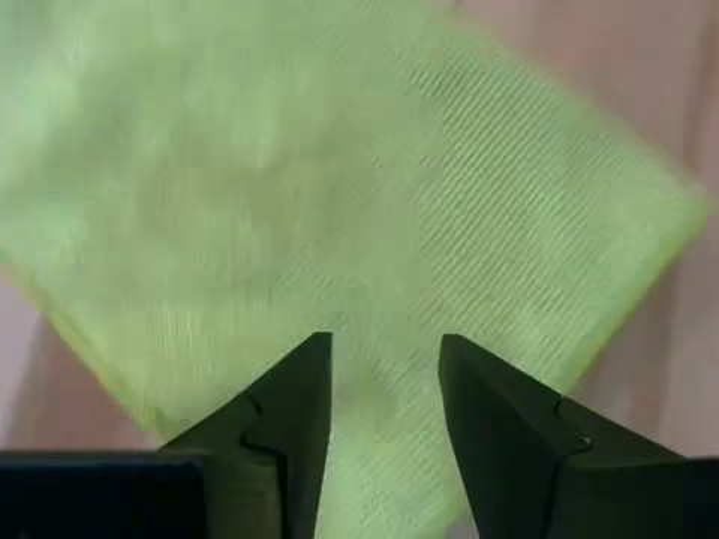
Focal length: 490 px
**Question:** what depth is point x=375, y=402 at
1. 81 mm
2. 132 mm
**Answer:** 2

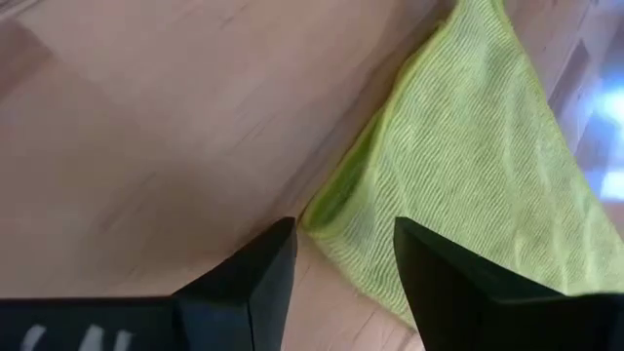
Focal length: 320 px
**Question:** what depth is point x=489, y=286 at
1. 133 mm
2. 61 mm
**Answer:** 2

